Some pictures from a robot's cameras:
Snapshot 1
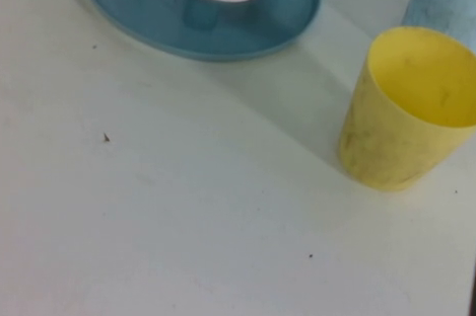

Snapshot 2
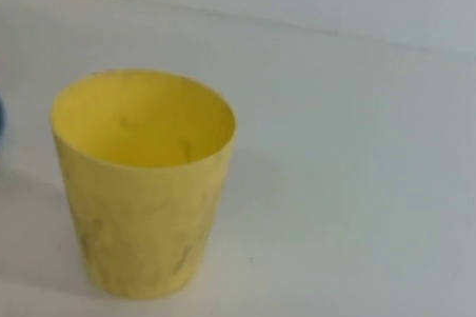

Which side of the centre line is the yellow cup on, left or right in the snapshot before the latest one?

Right

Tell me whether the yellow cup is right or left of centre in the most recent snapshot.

Left

